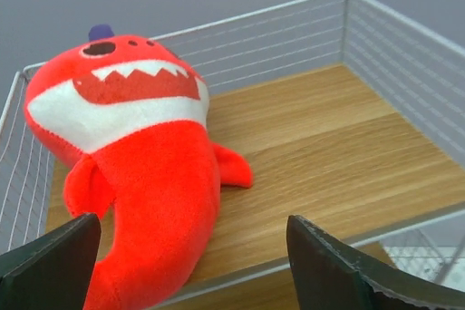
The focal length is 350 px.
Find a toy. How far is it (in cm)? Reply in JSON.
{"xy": [116, 106], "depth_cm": 21.0}
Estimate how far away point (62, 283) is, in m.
0.110
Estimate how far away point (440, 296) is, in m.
0.066
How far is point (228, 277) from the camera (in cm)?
20.7
